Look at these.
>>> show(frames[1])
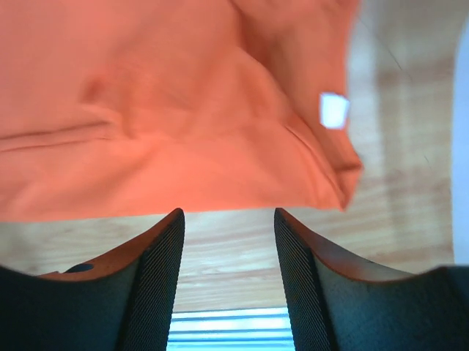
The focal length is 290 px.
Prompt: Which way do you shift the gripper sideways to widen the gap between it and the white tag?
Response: left

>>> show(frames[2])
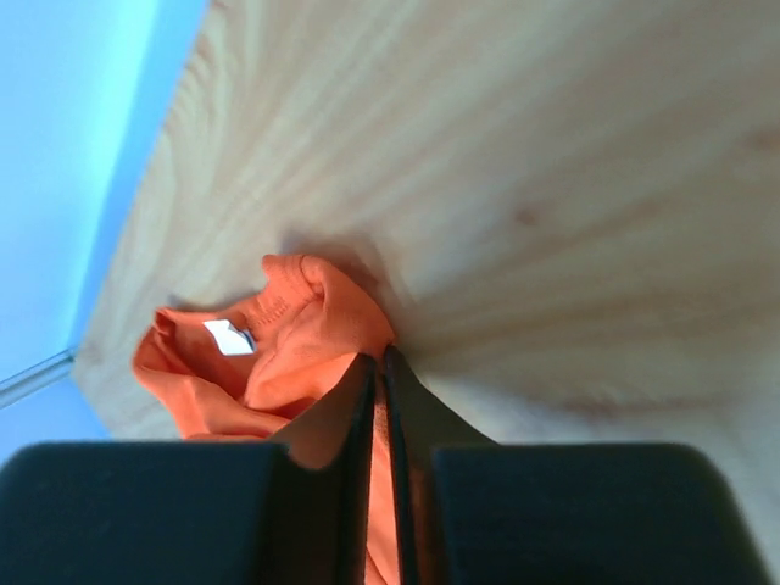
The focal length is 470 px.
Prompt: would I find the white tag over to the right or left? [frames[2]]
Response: left

